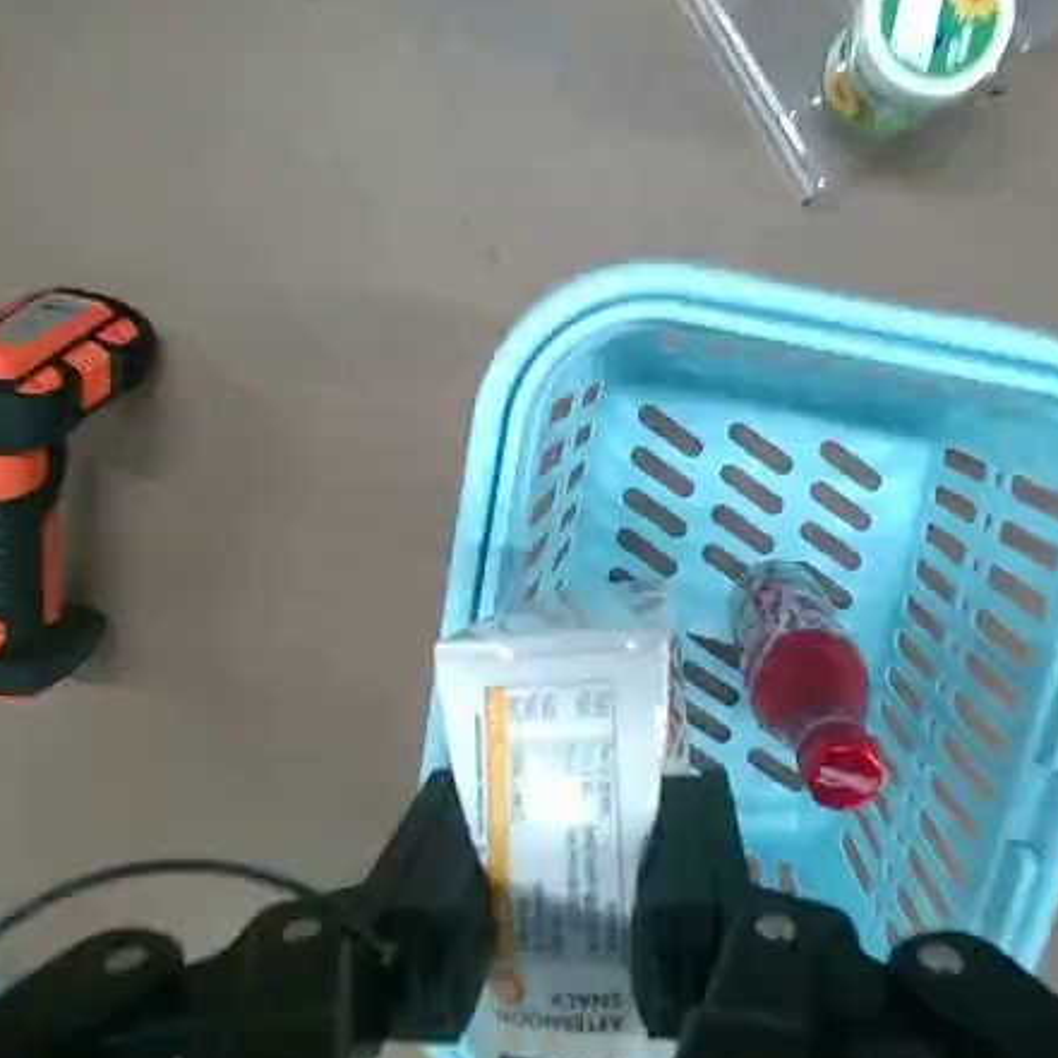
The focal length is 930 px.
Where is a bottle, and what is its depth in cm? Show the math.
Location: (802, 663)
Opposite edges: (750, 698), (867, 673)
Apparent span = √((867 − 750)² + (698 − 673)²) = 120 px
Real span ≈ 4.8 cm
Distance = focal length × real span ÷ apparent span = 930 × 4.8 ÷ 120 = 37.2 cm
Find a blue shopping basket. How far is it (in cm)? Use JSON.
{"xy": [684, 428], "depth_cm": 47.5}
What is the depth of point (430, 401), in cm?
47.7
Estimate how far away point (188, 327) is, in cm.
47.2
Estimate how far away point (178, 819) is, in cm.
53.7
